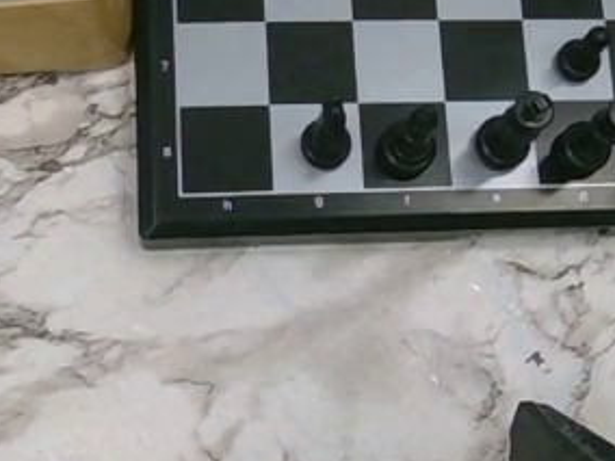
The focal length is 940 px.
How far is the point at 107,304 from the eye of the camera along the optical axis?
12.94 inches

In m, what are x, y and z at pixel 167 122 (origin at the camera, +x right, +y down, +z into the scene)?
(-0.049, -0.037, 0.330)

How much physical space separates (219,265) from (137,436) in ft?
0.219

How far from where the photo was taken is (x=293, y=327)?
33.3cm

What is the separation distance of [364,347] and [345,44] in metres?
0.109

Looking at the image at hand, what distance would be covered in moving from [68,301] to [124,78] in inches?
3.36

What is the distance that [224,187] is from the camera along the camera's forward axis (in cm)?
32.7

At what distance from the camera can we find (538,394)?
13.25 inches

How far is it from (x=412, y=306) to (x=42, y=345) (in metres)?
0.132

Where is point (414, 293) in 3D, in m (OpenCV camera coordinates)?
(0.039, 0.023, 0.341)

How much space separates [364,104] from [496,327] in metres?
0.093

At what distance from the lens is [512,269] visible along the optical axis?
1.139 ft

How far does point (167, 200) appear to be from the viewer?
0.323m

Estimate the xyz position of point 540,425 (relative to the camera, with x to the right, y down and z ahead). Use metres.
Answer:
(0.034, 0.028, 0.135)

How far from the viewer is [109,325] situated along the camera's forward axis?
327 mm

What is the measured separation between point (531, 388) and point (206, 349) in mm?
118

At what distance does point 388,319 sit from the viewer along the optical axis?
1.108 feet

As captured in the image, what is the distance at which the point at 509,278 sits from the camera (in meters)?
0.346
